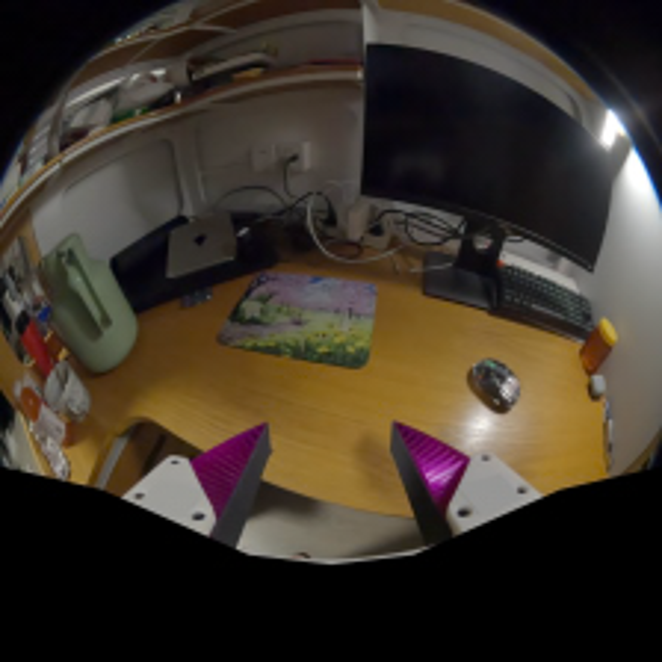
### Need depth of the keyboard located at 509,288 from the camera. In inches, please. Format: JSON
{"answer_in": 17.9}

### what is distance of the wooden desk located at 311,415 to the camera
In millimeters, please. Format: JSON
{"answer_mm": 342}

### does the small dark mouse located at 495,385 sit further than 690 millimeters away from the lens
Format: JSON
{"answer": false}

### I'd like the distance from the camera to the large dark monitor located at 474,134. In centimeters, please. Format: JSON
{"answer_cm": 28.2}

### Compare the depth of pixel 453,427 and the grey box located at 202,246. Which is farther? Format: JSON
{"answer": "grey box located at 202,246"}

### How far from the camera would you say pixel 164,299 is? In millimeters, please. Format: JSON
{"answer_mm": 490}

